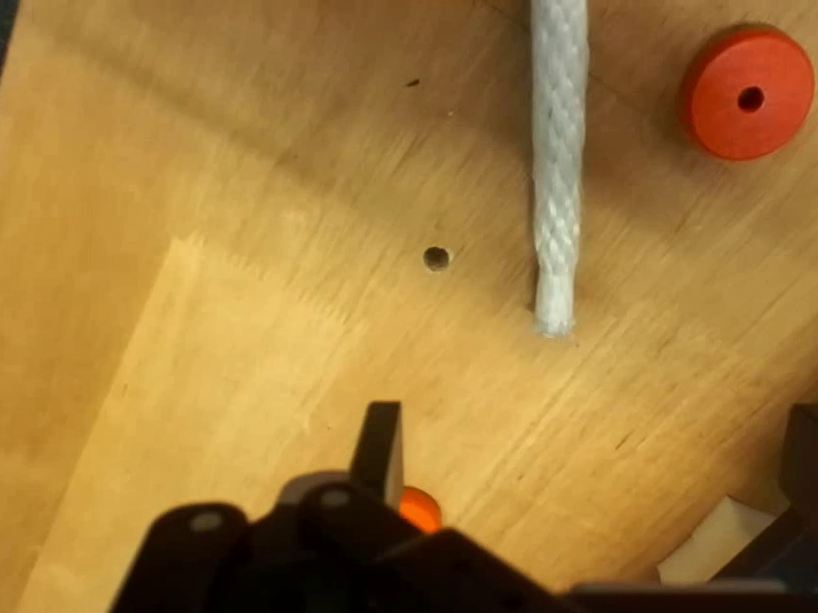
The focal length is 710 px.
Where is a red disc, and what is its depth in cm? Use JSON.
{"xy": [747, 90], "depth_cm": 22.0}
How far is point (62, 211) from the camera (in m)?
0.256
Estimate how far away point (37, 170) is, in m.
0.248
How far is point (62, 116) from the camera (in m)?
0.237
